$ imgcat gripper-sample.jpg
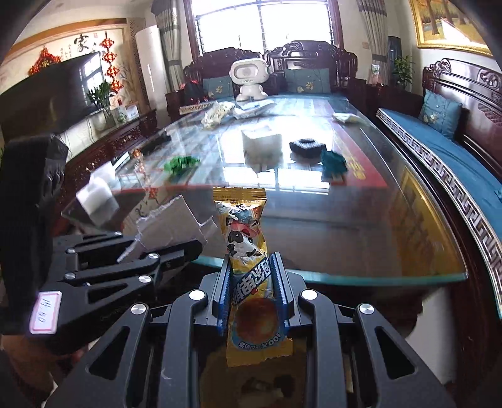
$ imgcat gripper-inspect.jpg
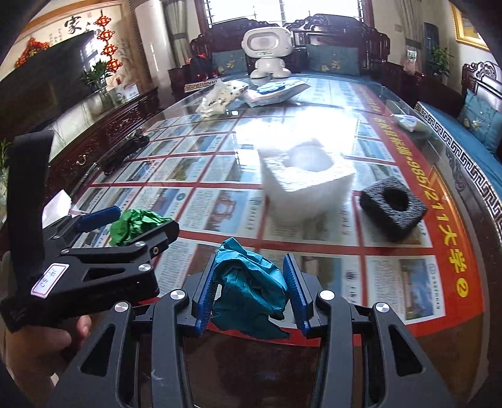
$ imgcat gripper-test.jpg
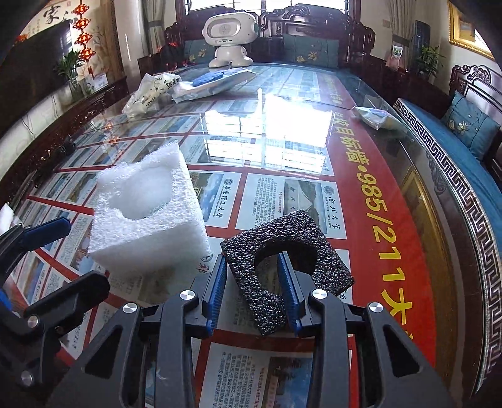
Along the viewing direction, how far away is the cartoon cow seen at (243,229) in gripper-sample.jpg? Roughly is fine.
115mm
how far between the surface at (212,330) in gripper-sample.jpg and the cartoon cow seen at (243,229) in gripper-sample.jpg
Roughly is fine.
63mm
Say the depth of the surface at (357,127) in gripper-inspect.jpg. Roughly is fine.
338mm
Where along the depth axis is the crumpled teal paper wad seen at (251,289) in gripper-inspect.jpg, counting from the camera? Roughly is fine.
94mm
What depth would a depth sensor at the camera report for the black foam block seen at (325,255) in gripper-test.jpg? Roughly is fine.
113mm
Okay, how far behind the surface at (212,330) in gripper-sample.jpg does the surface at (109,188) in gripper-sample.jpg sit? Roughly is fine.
371mm
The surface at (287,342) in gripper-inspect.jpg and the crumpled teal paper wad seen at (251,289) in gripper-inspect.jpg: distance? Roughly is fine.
73mm
